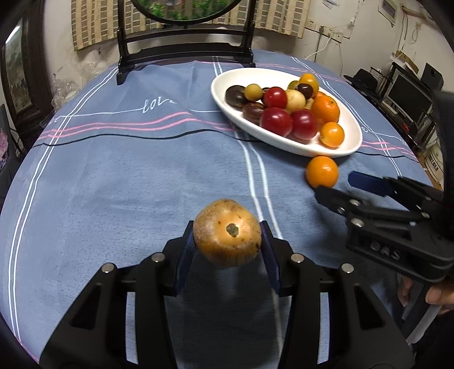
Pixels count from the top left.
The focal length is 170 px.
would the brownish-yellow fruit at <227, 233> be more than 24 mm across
yep
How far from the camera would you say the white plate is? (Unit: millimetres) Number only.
291
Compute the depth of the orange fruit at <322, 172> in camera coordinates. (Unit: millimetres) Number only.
159
